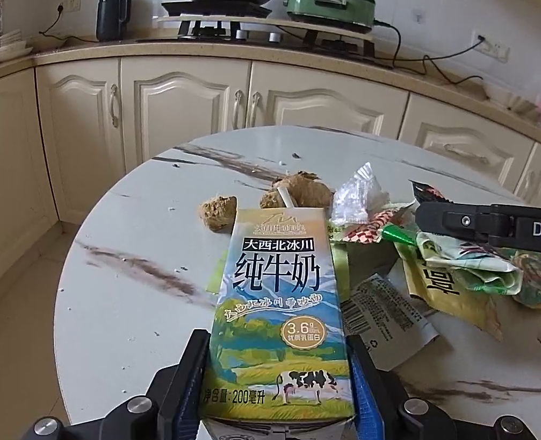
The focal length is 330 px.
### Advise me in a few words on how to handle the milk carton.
Grip the sides gently, without squeezing.

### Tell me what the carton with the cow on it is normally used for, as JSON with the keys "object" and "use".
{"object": "milk carton", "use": "holding milk for drinking"}

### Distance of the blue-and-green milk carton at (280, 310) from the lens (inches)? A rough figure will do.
5 inches.

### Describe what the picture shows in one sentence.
A gripper's jaws are at a milk carton on a round, marble-patterned table scattered with crumpled wrappers and brown lumps, with cream kitchen cabinets and a countertop behind.

